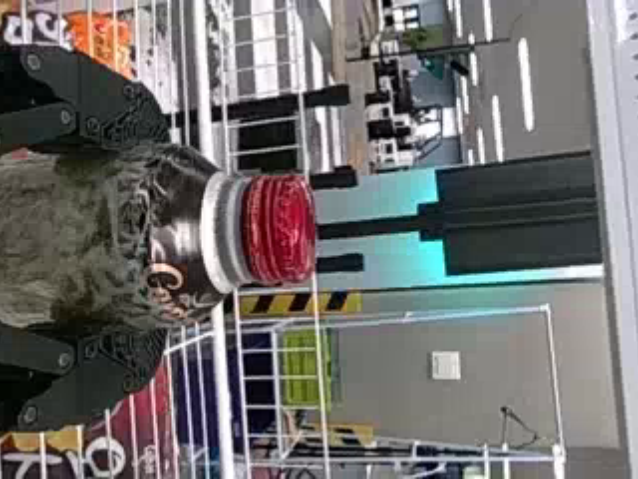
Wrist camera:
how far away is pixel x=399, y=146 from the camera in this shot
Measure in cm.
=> The camera is 868.3 centimetres from pixel x=399, y=146.
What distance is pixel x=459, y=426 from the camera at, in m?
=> Around 1.874 metres.
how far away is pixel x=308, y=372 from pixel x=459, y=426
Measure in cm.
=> My estimate is 73.0 centimetres.
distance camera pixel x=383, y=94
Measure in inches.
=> 325.7 inches from the camera.
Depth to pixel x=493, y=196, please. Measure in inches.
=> 48.3 inches from the camera.
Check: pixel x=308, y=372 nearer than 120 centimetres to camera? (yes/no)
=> no
